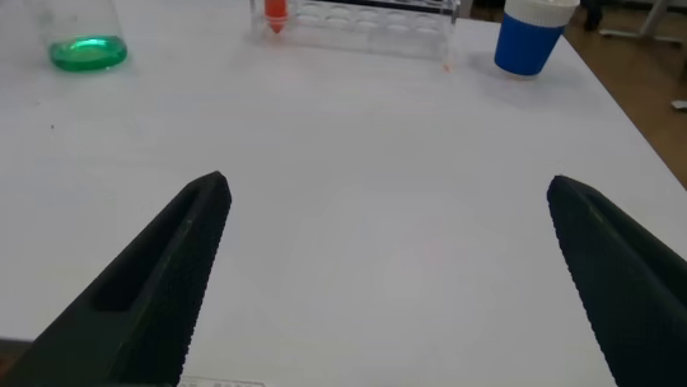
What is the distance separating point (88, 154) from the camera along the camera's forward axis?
34.2cm

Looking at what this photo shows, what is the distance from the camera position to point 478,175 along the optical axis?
357 mm

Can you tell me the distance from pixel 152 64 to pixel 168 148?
0.160 metres

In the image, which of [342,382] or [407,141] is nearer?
[342,382]

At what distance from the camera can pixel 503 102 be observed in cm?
45.6

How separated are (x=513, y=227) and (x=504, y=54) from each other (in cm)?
27.4

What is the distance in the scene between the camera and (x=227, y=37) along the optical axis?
20.62 inches

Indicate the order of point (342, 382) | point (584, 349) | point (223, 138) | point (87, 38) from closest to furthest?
point (342, 382) → point (584, 349) → point (223, 138) → point (87, 38)

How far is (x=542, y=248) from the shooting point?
29.8 centimetres

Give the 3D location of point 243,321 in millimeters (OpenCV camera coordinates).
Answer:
(-58, 75, 241)

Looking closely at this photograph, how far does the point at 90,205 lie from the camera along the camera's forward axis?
301 mm

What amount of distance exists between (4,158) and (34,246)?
4.29 inches

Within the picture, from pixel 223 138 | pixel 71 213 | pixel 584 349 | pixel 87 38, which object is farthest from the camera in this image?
pixel 87 38

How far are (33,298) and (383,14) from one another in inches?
17.83

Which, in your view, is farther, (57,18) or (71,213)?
(57,18)

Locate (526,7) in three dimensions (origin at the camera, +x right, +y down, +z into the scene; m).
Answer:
(0.198, -0.201, 0.442)

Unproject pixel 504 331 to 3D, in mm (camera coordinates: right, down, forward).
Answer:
(99, 84, 246)

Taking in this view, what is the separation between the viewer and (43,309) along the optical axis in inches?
9.39

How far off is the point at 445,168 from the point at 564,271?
0.127 metres

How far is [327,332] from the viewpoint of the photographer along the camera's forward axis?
238 millimetres

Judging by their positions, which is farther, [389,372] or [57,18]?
[57,18]

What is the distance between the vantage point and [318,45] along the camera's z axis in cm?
52.3

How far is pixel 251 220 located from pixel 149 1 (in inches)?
17.92
